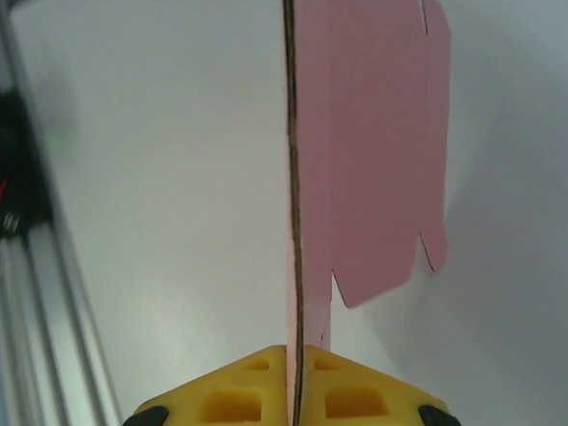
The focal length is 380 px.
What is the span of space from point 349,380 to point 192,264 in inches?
10.97

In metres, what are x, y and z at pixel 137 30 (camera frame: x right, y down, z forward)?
(-0.183, -0.229, 0.475)

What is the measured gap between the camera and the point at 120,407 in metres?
0.296

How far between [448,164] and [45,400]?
0.397m

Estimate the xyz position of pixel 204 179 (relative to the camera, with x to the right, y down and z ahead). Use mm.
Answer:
(-77, -32, 368)

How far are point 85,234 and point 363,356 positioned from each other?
282 mm

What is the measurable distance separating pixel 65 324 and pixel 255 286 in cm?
17.6

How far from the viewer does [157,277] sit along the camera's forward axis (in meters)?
0.336

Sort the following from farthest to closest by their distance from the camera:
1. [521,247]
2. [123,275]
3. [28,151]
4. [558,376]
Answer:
[28,151]
[123,275]
[521,247]
[558,376]

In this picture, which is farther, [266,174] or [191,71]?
[191,71]

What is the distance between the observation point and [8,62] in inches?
19.19

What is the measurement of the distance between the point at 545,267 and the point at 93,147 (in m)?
0.442

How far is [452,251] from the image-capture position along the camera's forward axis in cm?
30.3

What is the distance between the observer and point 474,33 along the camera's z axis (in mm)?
386

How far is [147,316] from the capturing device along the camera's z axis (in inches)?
12.69

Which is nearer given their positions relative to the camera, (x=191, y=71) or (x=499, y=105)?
(x=499, y=105)

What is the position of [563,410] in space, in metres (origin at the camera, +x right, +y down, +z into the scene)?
(0.187, 0.133, 0.247)

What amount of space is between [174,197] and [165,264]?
0.221 ft

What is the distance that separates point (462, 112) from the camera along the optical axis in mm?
350

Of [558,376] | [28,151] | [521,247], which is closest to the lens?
[558,376]

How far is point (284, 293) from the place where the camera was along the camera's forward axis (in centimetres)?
30.9

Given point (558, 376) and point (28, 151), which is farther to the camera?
point (28, 151)

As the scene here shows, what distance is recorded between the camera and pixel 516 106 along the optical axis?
345mm
